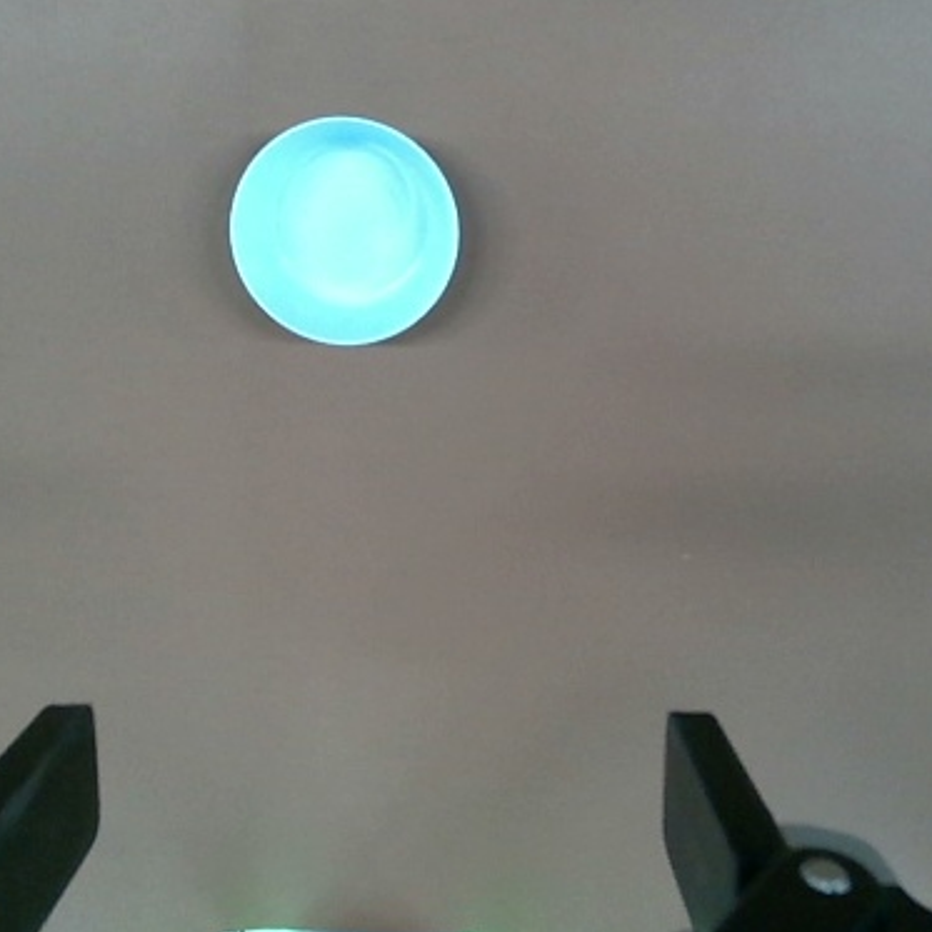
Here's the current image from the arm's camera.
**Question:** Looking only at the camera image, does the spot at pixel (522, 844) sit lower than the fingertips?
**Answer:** yes

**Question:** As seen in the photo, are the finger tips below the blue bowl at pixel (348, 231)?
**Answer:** yes

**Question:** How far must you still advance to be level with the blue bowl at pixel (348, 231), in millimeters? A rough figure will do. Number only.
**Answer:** 401

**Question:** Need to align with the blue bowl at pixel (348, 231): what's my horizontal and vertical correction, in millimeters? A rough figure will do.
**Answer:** 45 to the left and 99 up

